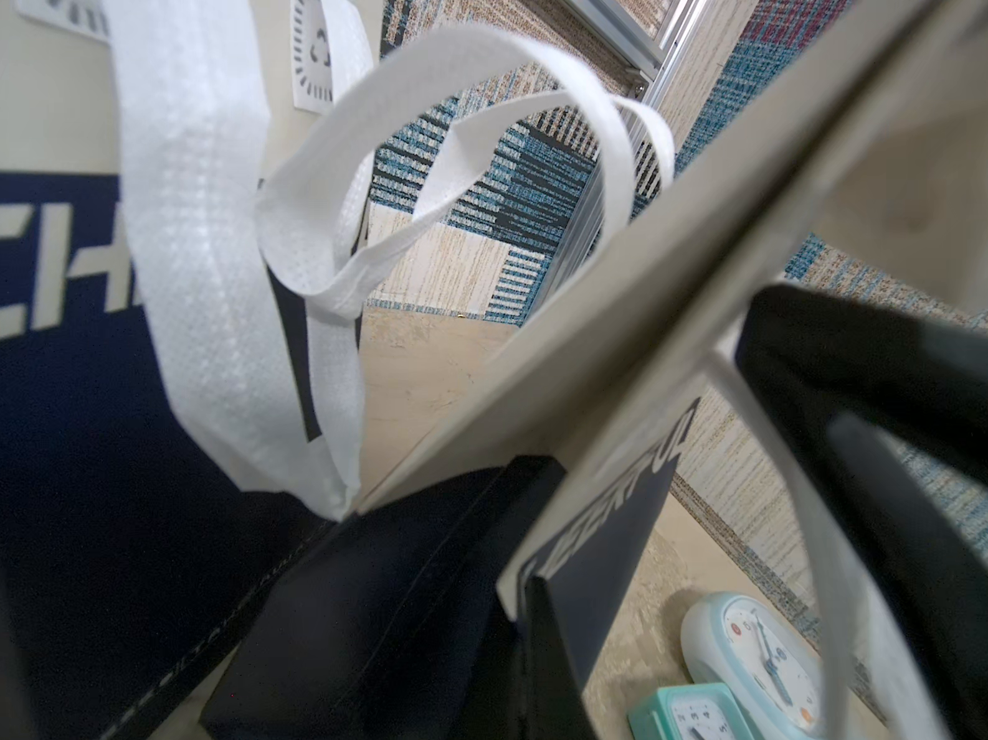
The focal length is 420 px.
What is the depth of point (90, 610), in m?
0.108
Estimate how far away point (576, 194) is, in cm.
62.3
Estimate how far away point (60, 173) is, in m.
0.073
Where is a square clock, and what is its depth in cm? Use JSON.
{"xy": [686, 717], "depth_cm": 23.0}
